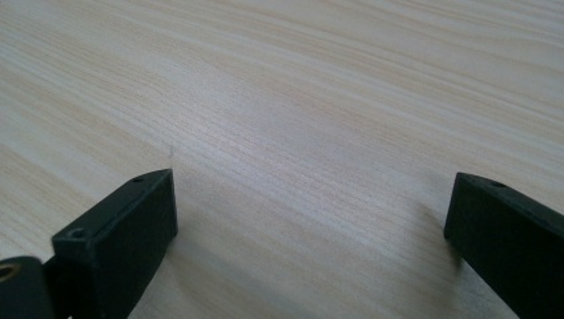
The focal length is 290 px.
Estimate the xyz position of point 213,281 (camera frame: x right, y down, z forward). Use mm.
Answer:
(-22, 39, 92)

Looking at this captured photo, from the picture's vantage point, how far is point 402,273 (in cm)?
9.2

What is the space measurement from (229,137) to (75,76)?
8.0cm

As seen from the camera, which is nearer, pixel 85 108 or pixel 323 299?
pixel 323 299

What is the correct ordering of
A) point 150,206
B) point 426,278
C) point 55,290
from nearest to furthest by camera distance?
point 55,290
point 150,206
point 426,278

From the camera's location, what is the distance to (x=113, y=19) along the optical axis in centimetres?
14.9

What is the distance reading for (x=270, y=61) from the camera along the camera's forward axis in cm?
13.5

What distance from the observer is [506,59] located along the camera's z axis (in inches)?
5.30

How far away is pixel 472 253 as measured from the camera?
75 millimetres

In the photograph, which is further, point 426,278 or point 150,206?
point 426,278

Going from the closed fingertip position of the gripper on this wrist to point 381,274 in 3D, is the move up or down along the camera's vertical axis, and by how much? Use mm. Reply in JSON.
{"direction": "down", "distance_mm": 30}

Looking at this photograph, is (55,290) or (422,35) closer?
(55,290)

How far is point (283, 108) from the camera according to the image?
0.122m

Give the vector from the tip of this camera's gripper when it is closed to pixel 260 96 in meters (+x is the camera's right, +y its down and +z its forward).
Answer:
(-0.018, -0.034, 0.013)

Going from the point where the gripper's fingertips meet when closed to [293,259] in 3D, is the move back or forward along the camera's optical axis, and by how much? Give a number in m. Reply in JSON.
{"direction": "back", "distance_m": 0.018}

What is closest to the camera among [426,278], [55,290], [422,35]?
[55,290]

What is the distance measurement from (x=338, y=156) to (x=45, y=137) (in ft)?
0.386

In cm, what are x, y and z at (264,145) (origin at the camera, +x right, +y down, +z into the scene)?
(-0.7, -0.5, 11.4)

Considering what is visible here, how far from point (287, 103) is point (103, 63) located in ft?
0.294

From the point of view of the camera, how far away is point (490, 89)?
0.126 meters

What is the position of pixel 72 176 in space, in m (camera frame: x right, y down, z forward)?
(-0.079, 0.006, 0.108)

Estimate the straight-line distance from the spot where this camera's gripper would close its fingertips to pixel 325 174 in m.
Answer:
0.009

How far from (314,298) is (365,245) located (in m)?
0.024

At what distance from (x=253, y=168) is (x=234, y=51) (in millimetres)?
63

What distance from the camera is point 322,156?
11.2cm

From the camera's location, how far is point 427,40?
141 mm

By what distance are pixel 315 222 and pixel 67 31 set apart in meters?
0.155
